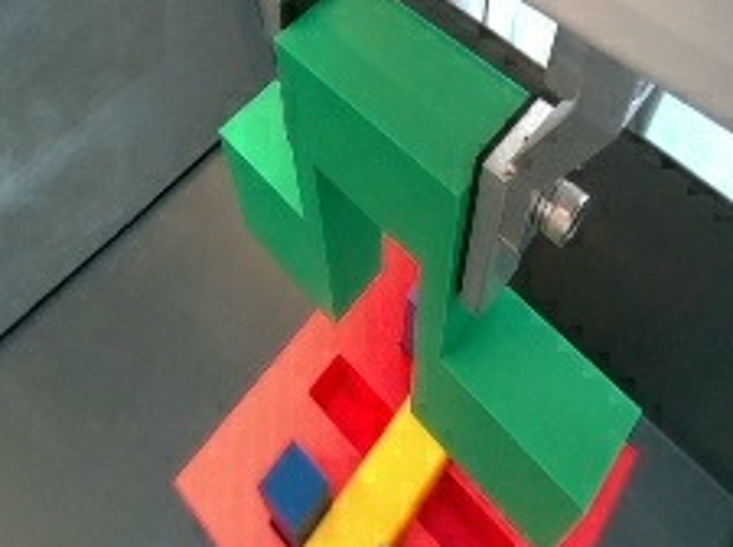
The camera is 40cm above the table.
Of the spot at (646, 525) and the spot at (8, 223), the spot at (646, 525) is lower.
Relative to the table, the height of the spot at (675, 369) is 6cm.
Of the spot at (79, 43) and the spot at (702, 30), the spot at (79, 43) is lower.
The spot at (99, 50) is 8cm above the table.
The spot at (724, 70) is 36cm above the table.
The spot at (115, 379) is 0cm above the table.
